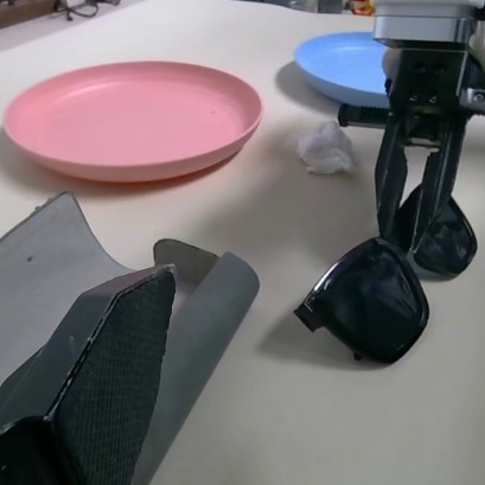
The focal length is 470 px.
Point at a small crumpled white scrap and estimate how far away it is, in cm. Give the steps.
Location: (327, 147)
Edges: (312, 131), (341, 172)
Size in the image = √((341 - 312)² + (172 - 131)²) = 50 px
Actual size ≈ 3.7 cm
Depth = focal length · actual size / size in the image = 470 · 3.7 / 50 = 34.8 cm
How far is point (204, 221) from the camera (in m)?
0.28
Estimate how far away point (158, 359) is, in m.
0.09
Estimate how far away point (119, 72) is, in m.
0.42
